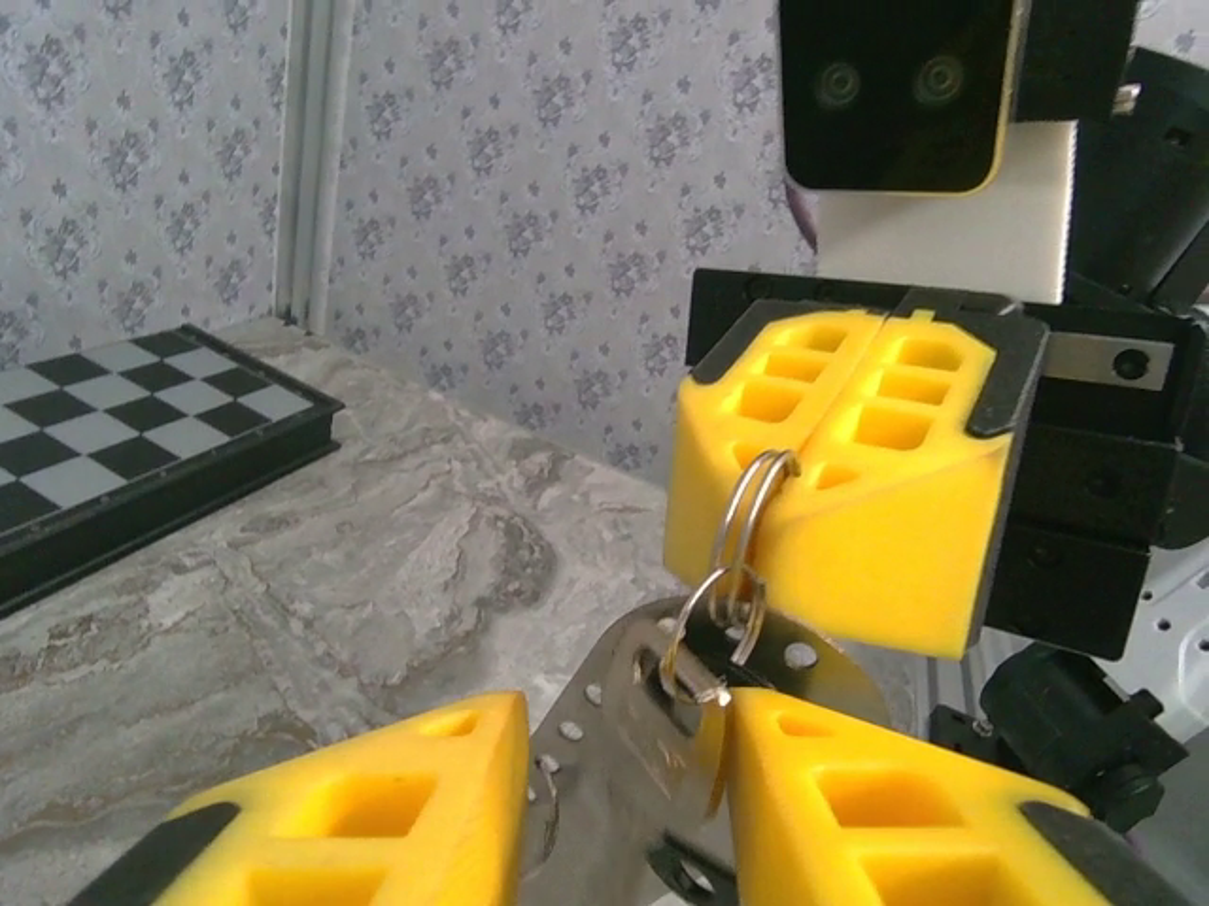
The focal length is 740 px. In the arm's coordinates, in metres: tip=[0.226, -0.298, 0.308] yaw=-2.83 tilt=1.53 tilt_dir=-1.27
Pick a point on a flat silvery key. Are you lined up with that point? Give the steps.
Flat silvery key: at (624, 740)
Going straight down, the gripper lands at: (587, 827)
Error right in the picture ≈ 0.002 m
Error up in the picture ≈ 0.007 m
Picture right, in the arm's axes = (cos(yaw), sin(yaw)) = (cos(-2.83), sin(-2.83)) = (-0.952, -0.307)
Picture up, in the arm's axes = (-sin(yaw), cos(yaw)) = (0.307, -0.952)
Move = error right × picture right + error up × picture up = 0.002 × (-0.952, -0.307) + 0.007 × (0.307, -0.952) = (0.000, -0.007) m
New position = tip + move = (0.226, -0.298) + (0.000, -0.007) = (0.226, -0.305) m
Length of the move = √(0.000² + (-0.007)²) = 0.007 m
Lined up (within 0.02 m)? 0.007 < 0.02, so yes
